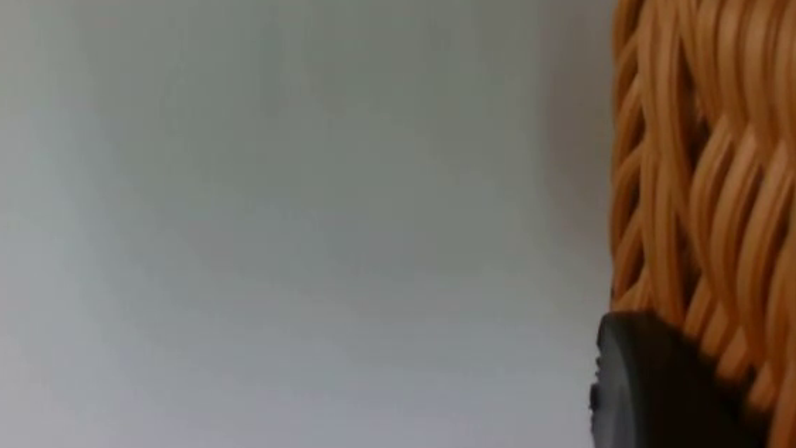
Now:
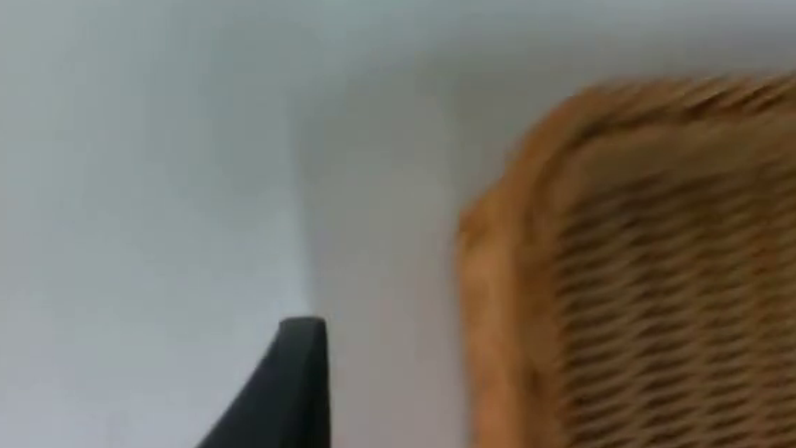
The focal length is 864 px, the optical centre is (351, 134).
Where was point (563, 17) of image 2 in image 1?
out of view
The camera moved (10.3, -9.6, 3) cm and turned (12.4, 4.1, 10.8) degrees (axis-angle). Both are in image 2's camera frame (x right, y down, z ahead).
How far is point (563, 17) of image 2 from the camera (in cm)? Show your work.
In image 1: out of view, so can't triangulate
Depth by eye: about 28.3 cm
